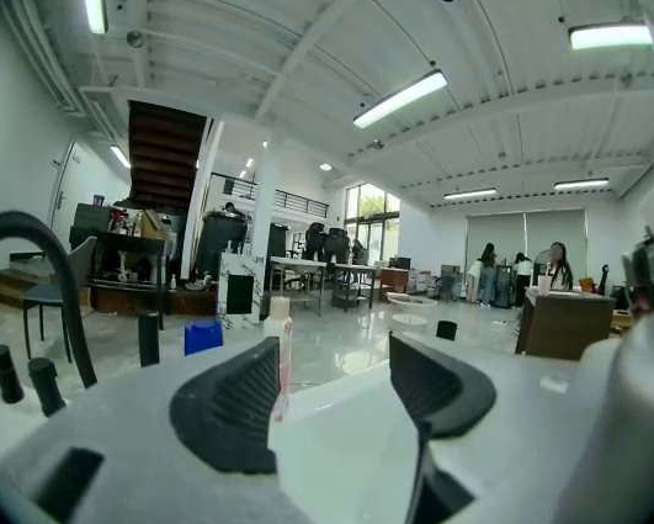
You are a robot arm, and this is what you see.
What's the depth to the spot at (x=407, y=153), in meters?
Answer:
roughly 2.95 m
Along the viewing direction, how far away is the spot at (x=462, y=147), in meters?
Answer:
roughly 2.38 m
Along the viewing direction, how far away is the spot at (x=234, y=243), in meters?
Answer:
roughly 2.19 m
Given the spot at (x=418, y=110) and the spot at (x=292, y=137), return the one closer to the camera.
Answer:
the spot at (x=418, y=110)
Let me know the depth of the spot at (x=351, y=106). Report lengths in meters.
Answer:
roughly 2.01 m
Tell me if the spot at (x=203, y=221) is beyond 1 m from the camera. Answer yes or no.
Answer:
yes
